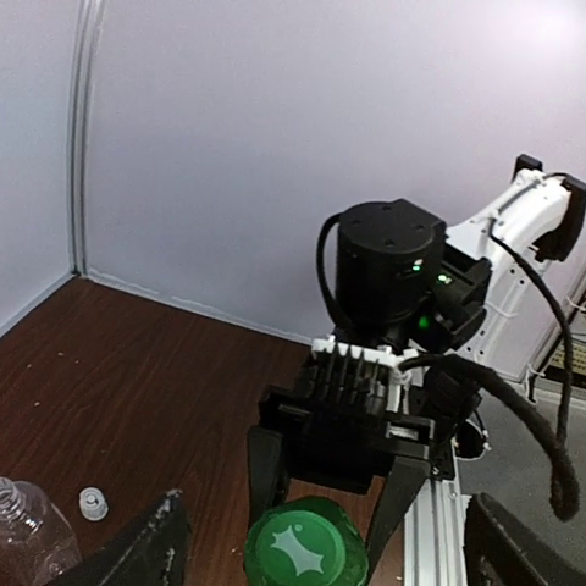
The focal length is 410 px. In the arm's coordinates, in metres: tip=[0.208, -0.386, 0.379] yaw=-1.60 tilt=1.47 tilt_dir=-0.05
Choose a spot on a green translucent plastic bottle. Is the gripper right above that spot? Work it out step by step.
Green translucent plastic bottle: at (304, 542)
Where the gripper would land: (296, 581)
Error right in the picture ≈ 0.001 m
Error up in the picture ≈ 0.013 m
Picture right, in the arm's axes = (cos(yaw), sin(yaw)) = (cos(-1.60), sin(-1.60)) = (-0.029, -1.000)
Picture up, in the arm's axes = (-sin(yaw), cos(yaw)) = (1.000, -0.029)
Move = error right × picture right + error up × picture up = 0.001 × (-0.029, -1.000) + 0.013 × (1.000, -0.029) = (0.013, -0.001) m
Target = tip + move = (0.208, -0.386) + (0.013, -0.001) = (0.221, -0.387) m
Distance to move = √(0.013² + (-0.001)²) = 0.013 m
Lined up (within 0.02 m)? 0.013 < 0.02, so yes
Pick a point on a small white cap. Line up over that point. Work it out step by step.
Small white cap: at (93, 503)
Where the gripper would land: (296, 581)
Error right in the picture ≈ -0.198 m
Error up in the picture ≈ 0.158 m
Picture right, in the arm's axes = (cos(yaw), sin(yaw)) = (cos(-1.60), sin(-1.60)) = (-0.029, -1.000)
Picture up, in the arm's axes = (-sin(yaw), cos(yaw)) = (1.000, -0.029)
Move = error right × picture right + error up × picture up = -0.198 × (-0.029, -1.000) + 0.158 × (1.000, -0.029) = (0.164, 0.193) m
Target = tip + move = (0.208, -0.386) + (0.164, 0.193) = (0.372, -0.193) m
Distance to move = √(0.164² + 0.193²) = 0.253 m
Lined up before moving (within 0.02 m)? 0.253 ≥ 0.02, so no
